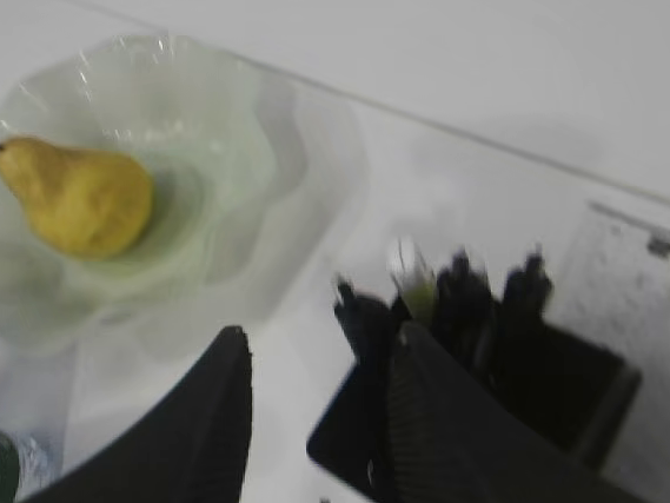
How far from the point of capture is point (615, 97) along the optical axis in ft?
1.058

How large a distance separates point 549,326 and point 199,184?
254 millimetres

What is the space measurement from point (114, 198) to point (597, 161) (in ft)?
0.861

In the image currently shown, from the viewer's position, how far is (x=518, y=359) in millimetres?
181

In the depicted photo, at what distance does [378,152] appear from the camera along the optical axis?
348 mm

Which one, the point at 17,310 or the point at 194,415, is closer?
the point at 194,415

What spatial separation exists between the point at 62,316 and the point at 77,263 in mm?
40

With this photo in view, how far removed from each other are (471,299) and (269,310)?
0.535 ft

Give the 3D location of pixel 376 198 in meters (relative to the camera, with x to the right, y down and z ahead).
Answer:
(0.024, -0.031, 0.334)

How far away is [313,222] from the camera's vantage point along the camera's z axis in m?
0.338

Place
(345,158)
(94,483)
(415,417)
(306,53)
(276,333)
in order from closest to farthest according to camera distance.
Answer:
1. (94,483)
2. (415,417)
3. (276,333)
4. (345,158)
5. (306,53)

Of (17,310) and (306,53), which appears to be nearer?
(17,310)

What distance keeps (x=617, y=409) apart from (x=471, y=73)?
0.246 m

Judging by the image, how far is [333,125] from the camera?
367mm

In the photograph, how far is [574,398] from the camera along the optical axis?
17.2 cm

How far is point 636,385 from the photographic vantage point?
16.5cm

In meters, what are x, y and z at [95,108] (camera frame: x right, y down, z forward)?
(-0.164, -0.098, 0.391)

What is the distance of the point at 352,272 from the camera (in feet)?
1.038

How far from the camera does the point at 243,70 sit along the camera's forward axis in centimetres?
34.0

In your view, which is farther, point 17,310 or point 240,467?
point 17,310

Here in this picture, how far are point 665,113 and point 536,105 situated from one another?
6.5 centimetres

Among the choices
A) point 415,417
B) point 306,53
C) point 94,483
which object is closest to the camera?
point 94,483

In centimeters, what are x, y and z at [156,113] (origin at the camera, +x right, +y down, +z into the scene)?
(-12.3, -9.5, 39.1)
